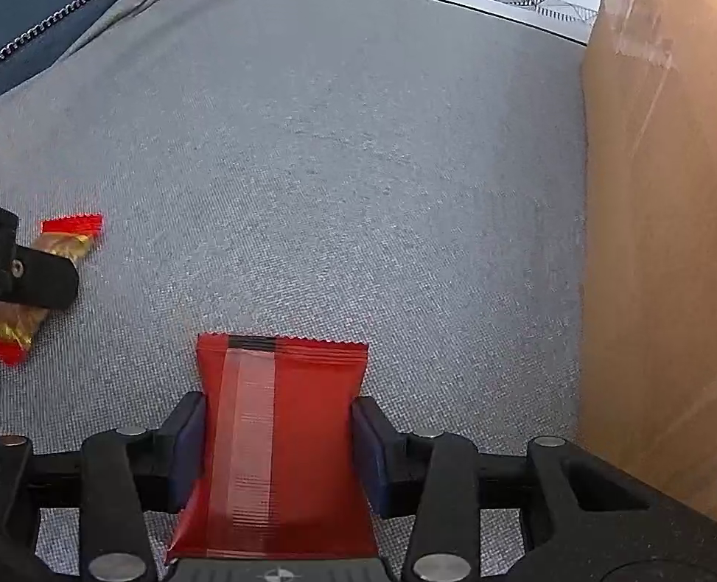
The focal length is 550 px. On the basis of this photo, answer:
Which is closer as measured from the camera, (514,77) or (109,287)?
(109,287)

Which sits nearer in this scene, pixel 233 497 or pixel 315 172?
pixel 233 497

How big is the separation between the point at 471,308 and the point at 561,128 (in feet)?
0.487

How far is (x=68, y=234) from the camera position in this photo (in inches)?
7.46

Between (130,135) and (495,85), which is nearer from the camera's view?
(130,135)

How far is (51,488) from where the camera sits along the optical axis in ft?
0.252

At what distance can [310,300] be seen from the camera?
0.645 ft

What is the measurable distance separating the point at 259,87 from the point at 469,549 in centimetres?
27.2

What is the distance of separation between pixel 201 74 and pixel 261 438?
238 mm

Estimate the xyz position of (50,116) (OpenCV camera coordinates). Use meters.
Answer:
(-0.166, -0.096, 0.257)

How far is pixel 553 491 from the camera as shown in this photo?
0.076 meters

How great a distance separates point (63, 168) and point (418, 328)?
0.182 meters

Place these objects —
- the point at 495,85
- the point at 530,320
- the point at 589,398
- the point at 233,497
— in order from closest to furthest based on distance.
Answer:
1. the point at 233,497
2. the point at 589,398
3. the point at 530,320
4. the point at 495,85

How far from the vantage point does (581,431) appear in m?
0.171

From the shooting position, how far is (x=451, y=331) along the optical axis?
0.636 ft

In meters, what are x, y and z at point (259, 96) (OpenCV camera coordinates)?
(-0.051, -0.104, 0.278)

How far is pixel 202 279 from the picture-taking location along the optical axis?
198 millimetres

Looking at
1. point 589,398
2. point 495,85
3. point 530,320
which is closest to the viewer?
point 589,398

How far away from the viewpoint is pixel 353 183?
0.784 ft

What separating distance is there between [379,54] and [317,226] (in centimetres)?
15.5

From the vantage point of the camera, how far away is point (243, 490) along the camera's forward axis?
0.392 feet

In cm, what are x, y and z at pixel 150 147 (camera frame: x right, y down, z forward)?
(-9.9, -6.9, 24.5)

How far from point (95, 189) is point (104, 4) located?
192 mm
